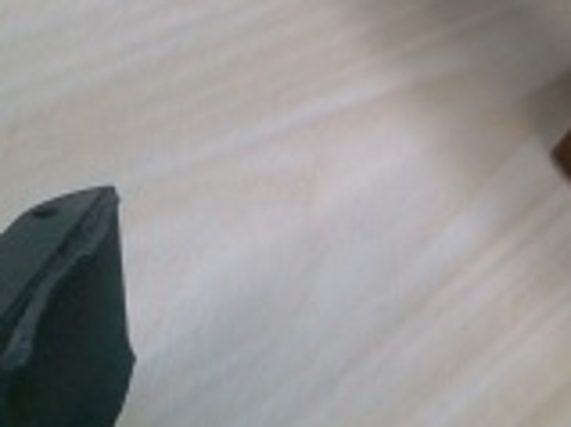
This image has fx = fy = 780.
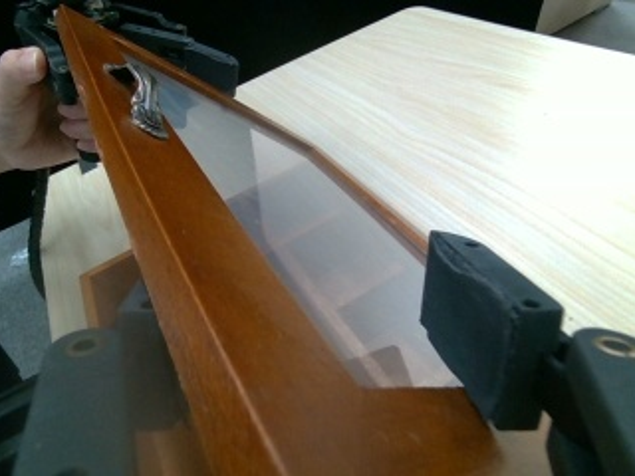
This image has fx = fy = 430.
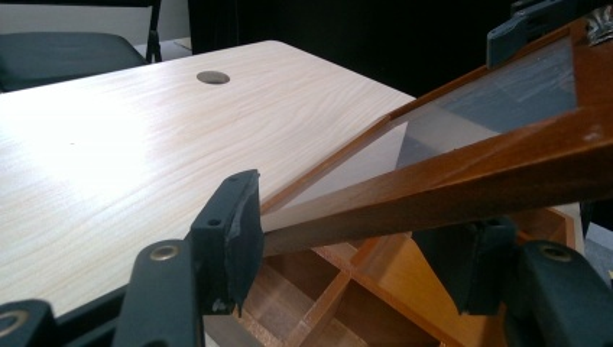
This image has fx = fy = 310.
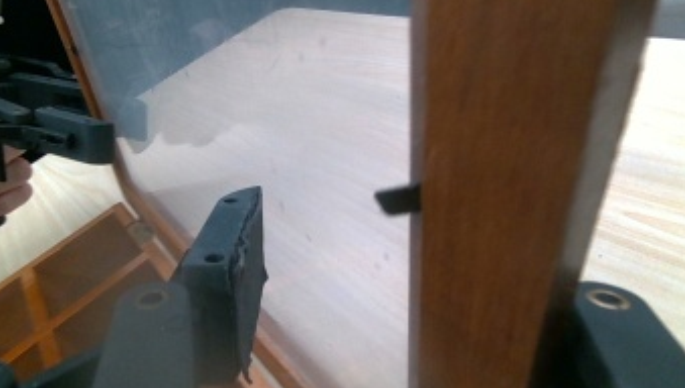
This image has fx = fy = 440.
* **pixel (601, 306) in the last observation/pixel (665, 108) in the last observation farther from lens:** pixel (665, 108) in the last observation
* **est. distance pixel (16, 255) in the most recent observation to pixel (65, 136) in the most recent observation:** 22.0 cm
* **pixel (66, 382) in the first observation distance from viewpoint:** 8.0 cm
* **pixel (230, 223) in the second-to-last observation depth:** 7.6 cm
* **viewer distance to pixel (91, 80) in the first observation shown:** 16.1 cm
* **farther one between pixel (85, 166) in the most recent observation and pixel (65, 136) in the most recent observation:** pixel (85, 166) in the most recent observation
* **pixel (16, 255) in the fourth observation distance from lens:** 35.5 cm
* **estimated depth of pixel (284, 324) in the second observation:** 8.1 cm
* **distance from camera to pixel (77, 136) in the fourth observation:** 20.9 cm
